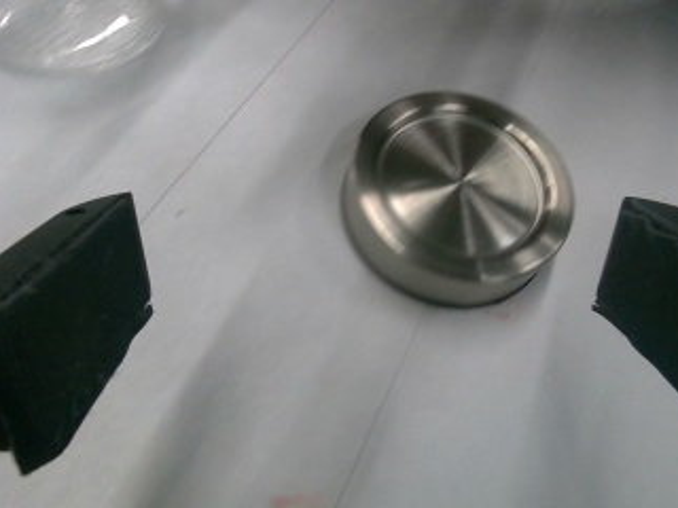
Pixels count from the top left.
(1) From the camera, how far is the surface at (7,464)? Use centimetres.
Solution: It's roughly 11.2 cm from the lens.
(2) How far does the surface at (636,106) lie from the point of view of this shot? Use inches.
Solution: Close to 7.7 in.
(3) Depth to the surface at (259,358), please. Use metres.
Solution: Roughly 0.131 m from the viewpoint.
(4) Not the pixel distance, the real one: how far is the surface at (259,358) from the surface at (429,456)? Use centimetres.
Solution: 5.4 cm
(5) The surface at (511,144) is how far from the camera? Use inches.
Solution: Around 6.0 in.
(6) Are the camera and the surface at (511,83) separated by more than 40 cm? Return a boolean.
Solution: false
